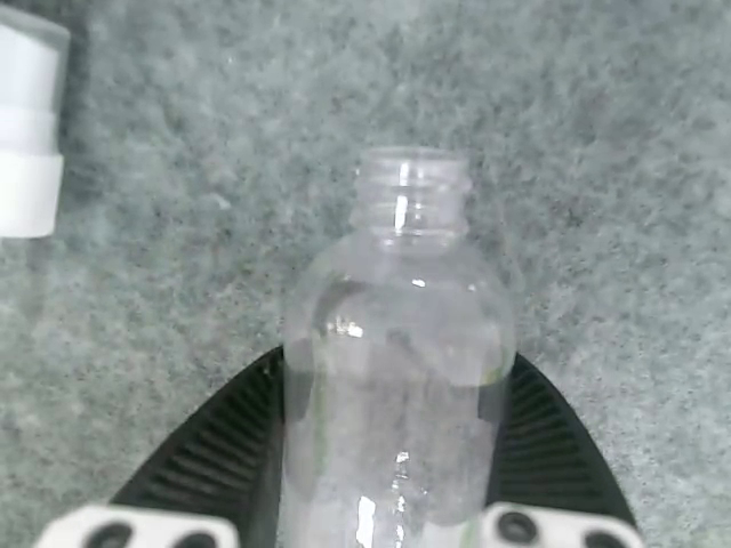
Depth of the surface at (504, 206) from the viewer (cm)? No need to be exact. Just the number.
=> 13
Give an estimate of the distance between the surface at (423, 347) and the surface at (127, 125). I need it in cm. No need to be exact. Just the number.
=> 8
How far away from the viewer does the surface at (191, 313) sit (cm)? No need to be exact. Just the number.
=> 13
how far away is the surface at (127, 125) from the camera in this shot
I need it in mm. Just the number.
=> 114
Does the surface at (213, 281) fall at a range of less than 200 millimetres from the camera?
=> Yes.
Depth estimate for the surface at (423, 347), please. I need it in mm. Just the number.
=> 111
